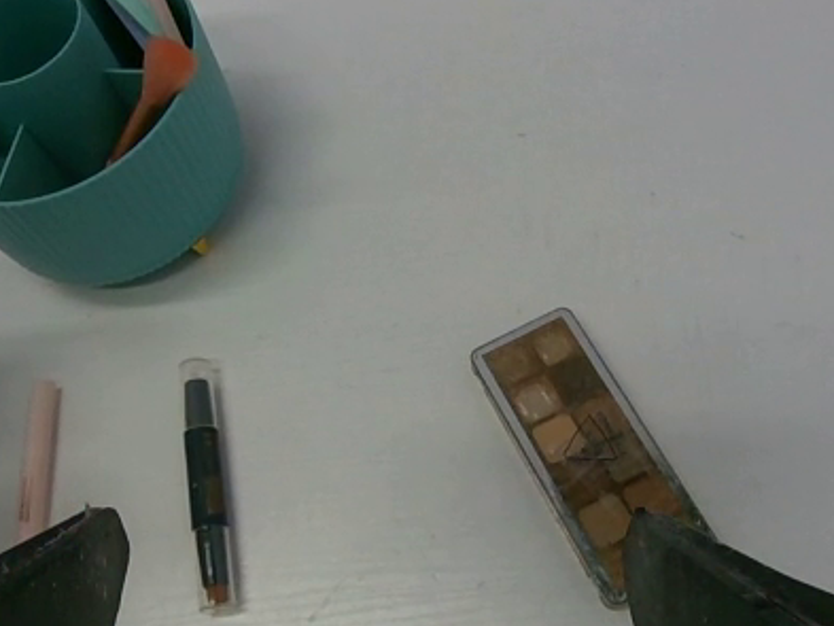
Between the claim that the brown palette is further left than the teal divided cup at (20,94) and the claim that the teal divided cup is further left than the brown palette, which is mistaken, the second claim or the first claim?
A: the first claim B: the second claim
A
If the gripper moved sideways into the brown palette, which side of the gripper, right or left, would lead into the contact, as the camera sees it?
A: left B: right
B
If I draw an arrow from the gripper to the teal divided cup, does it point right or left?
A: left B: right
A
